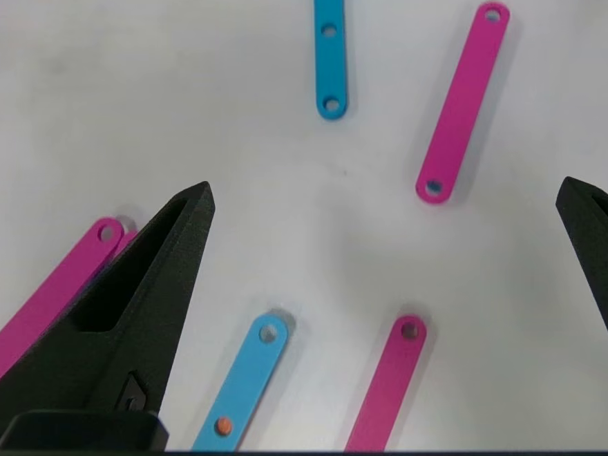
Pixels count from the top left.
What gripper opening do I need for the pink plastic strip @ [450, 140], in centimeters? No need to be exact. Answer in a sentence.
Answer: The true width of the pink plastic strip @ [450, 140] is 2 cm.
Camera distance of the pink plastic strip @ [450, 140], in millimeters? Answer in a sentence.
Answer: In this image, the depth of the pink plastic strip @ [450, 140] is roughly 247 mm.
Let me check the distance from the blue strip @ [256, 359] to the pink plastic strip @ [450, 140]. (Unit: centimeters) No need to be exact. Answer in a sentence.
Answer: The vector from the blue strip @ [256, 359] to the pink plastic strip @ [450, 140] has a length of 15 cm.
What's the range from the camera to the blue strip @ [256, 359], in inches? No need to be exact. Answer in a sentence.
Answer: The depth of the blue strip @ [256, 359] is 9 in.
